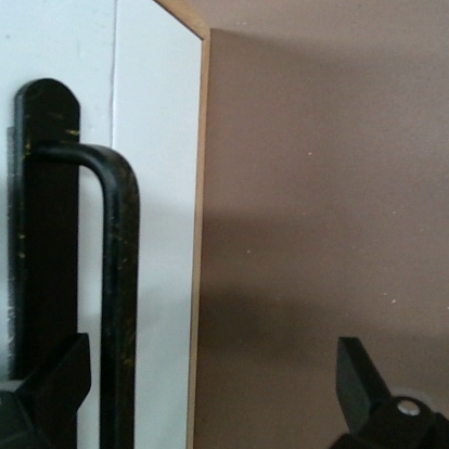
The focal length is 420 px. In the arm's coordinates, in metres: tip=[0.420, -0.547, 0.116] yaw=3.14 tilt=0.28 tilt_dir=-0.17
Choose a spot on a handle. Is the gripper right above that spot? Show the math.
Handle: pixel (118, 294)
Spot straight below the gripper: (276, 285)
Error right in the image ≈ -0.019 m
Error up in the image ≈ 0.035 m, after correcting for the viewing angle (in raw pixels, the point is below the landing spot)
Image right, in the arm's axes = (cos(yaw), sin(yaw)) = (cos(3.14), sin(3.14)) = (-1.000, 0.002)
Image up, in the arm's axes = (-sin(yaw), cos(yaw)) = (-0.002, -1.000)
Move = error right × image right + error up × image up = -0.019 × (-1.000, 0.002) + 0.035 × (-0.002, -1.000) = (0.019, -0.035) m
New position = tip + move = (0.420, -0.547) + (0.019, -0.035) = (0.439, -0.582) m
Distance to move = √(0.019² + (-0.035)²) = 0.040 m
Lined up (within 0.02 m)? 0.040 ≥ 0.02, so no
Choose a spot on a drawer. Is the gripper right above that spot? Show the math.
Drawer: pixel (31, 154)
Spot straight below the gripper: (276, 285)
Error right in the image ≈ -0.045 m
Error up in the image ≈ 0.080 m
Image right, in the arm's axes = (cos(yaw), sin(yaw)) = (cos(3.14), sin(3.14)) = (-1.000, 0.002)
Image up, in the arm's axes = (-sin(yaw), cos(yaw)) = (-0.002, -1.000)
Move = error right × image right + error up × image up = -0.045 × (-1.000, 0.002) + 0.080 × (-0.002, -1.000) = (0.045, -0.080) m
New position = tip + move = (0.420, -0.547) + (0.045, -0.080) = (0.465, -0.627) m
Distance to move = √(0.045² + (-0.080)²) = 0.092 m
Lined up (within 0.02 m)? 0.092 ≥ 0.02, so no
